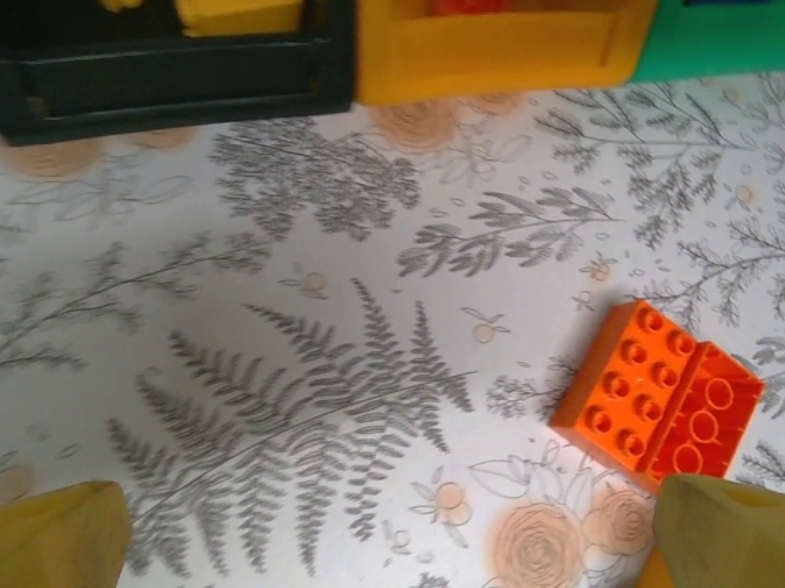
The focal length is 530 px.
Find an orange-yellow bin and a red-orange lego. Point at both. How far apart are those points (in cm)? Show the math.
Orange-yellow bin: pixel (577, 36), depth ≈ 20.8 cm
Red-orange lego: pixel (656, 403), depth ≈ 20.8 cm
Offset in the image plane ≈ 14.8 cm
Depth offset = 20.8 - 20.8 = 0.0 cm
Total distance = √(offset in the image plane² + depth offset²) = √(14.8² + 0.0²) = 14.8 cm
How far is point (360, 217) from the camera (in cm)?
22.1
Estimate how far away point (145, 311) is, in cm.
19.7
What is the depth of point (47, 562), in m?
0.073
